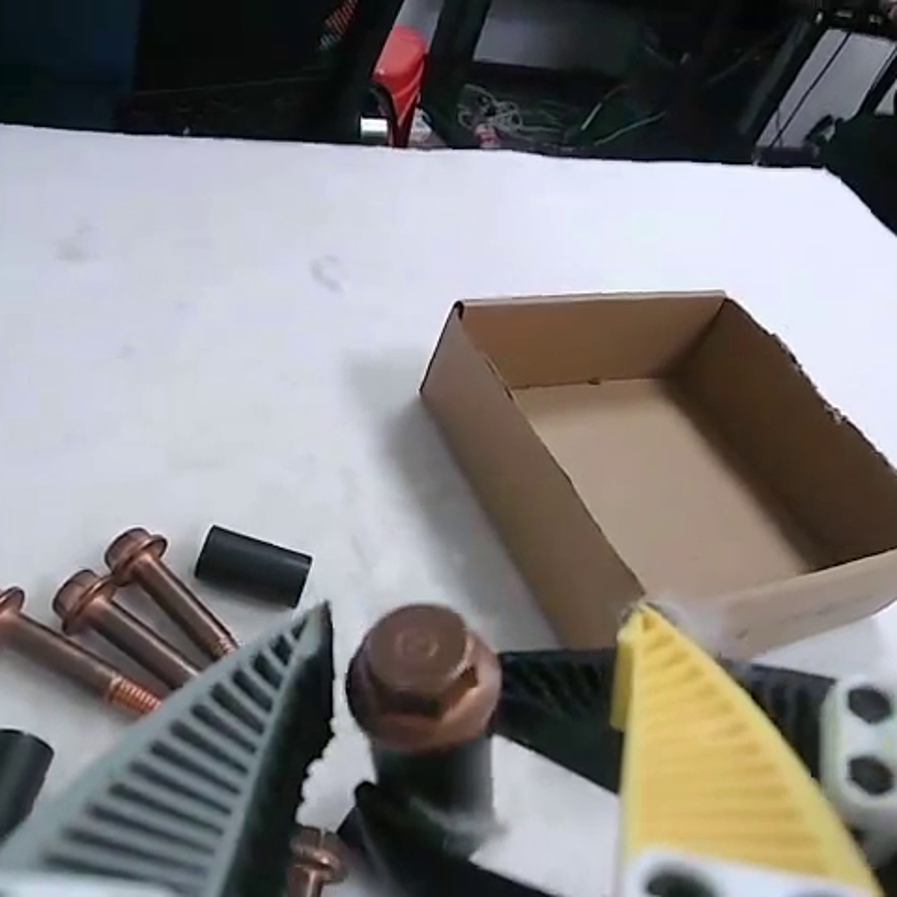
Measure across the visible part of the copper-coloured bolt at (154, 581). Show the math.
Real size ~ 5.2 cm
Edges: (121, 534), (205, 653)
Apparent size = sqrt((205 - 121)**2 + (653 - 534)**2) = 146 px
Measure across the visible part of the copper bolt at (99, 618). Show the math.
Real size ~ 4.6 cm
Edges: (66, 584), (159, 681)
Apparent size = sqrt((159 - 66)**2 + (681 - 584)**2) = 134 px
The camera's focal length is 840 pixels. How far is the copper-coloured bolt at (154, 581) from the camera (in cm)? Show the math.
Distance from the camera = focal length * real size / apparent size = 840 * 5.2 / 146 = 29.9 cm
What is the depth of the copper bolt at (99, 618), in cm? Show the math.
Distance from the camera = focal length * real size / apparent size = 840 * 4.6 / 134 = 28.8 cm
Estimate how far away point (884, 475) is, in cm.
40.0
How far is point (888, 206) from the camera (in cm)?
153.2
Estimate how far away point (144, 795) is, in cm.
8.8
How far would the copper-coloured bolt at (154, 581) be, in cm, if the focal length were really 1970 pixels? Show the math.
Distance from the camera = focal length * real size / apparent size = 1970 * 5.2 / 146 = 70.2 cm
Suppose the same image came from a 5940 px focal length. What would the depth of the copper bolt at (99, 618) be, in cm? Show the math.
Distance from the camera = focal length * real size / apparent size = 5940 * 4.6 / 134 = 203.9 cm
